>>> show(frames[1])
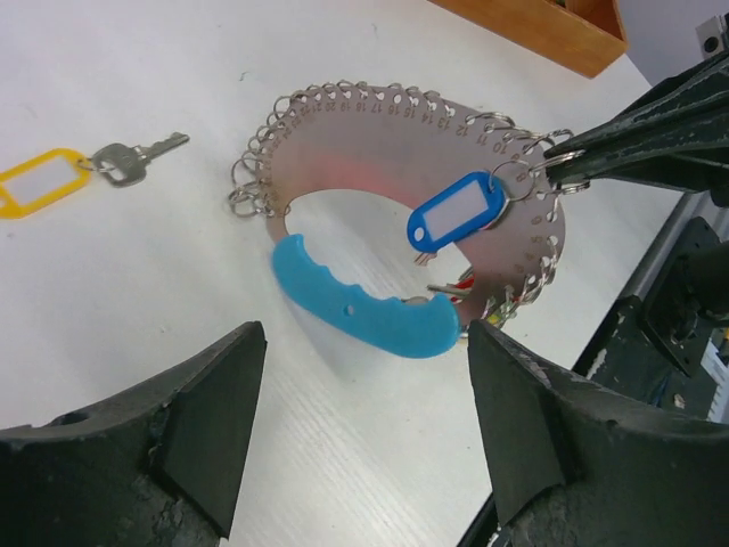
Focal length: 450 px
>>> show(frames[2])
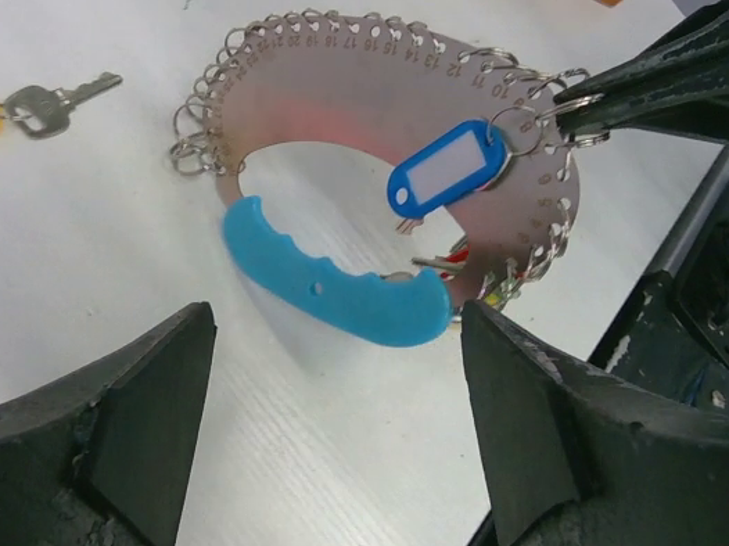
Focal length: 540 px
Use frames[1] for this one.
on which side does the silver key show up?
left
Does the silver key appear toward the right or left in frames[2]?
left
